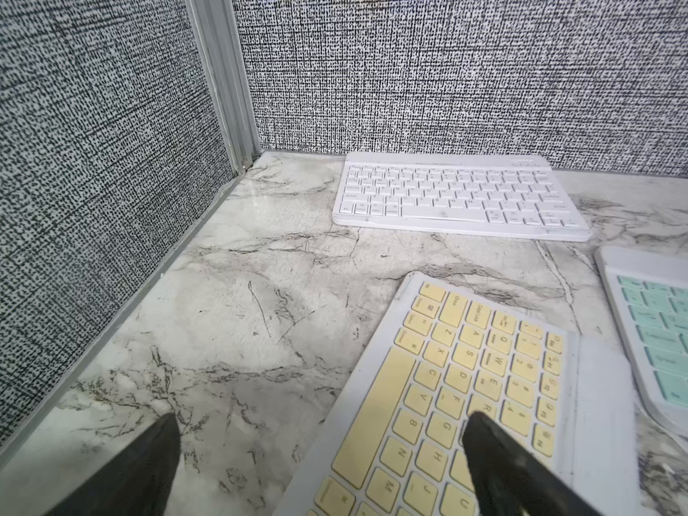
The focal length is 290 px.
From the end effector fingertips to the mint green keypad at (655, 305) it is 0.281 m.
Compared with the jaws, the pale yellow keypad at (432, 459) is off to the right.
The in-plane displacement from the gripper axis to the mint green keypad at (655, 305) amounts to 0.253 m right and 0.035 m down.
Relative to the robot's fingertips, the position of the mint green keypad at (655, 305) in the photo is higher.
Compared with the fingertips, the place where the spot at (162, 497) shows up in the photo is lower.
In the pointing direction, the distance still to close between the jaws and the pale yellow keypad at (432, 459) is 0.034 m.
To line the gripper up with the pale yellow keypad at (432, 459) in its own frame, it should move 0.064 m right and 0.075 m down.
